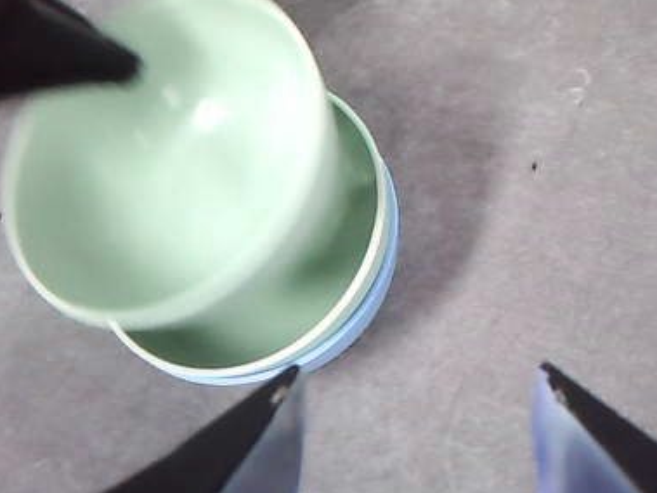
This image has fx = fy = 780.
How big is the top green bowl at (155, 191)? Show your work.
Real size: about 13.6 cm
Edges: (42, 294), (301, 35)
Size in pixels = sqrt((301 - 42)^2 + (294 - 35)^2) = 366 px
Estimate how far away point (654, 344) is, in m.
0.342
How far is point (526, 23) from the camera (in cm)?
42.5
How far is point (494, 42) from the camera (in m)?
0.425
